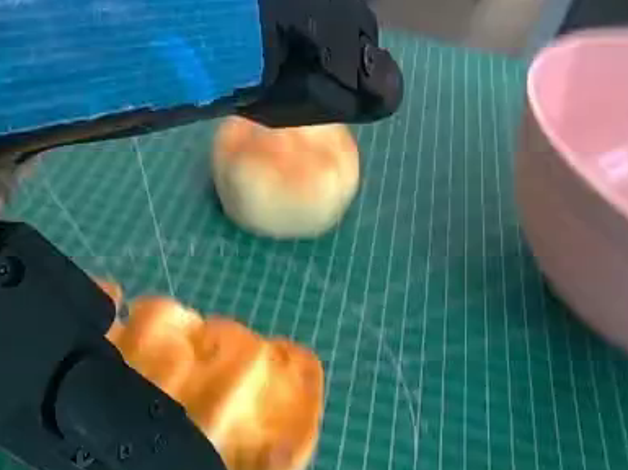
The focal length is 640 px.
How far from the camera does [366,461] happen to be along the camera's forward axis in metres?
0.251

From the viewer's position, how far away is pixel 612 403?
29.0 cm

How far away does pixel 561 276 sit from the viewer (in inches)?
11.02

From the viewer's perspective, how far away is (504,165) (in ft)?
1.324

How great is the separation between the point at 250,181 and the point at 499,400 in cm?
14.7

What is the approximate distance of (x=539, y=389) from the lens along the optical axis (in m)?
0.289

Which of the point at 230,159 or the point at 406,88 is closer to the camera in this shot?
the point at 230,159

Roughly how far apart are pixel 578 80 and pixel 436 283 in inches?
4.80

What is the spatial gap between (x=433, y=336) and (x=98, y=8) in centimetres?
25.8

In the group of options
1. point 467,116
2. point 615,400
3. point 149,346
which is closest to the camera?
point 149,346

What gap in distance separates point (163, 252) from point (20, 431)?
0.752 feet

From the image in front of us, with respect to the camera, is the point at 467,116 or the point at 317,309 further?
the point at 467,116

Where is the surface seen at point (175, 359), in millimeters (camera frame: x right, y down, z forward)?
(-46, 41, 210)

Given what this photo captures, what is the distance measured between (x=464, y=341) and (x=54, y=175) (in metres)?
0.223

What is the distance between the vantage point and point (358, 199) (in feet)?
1.174

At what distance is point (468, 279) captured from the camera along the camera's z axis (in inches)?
12.93

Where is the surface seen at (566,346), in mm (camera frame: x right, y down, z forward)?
(118, 52, 309)

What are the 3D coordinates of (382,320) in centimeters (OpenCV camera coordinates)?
(3.1, 3.9, 30.1)

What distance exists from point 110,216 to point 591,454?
0.241 m

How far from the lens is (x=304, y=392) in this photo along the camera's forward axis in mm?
221

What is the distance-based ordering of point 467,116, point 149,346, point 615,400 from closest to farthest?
point 149,346, point 615,400, point 467,116

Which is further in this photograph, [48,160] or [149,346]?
[48,160]

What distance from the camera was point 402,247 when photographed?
1.107ft
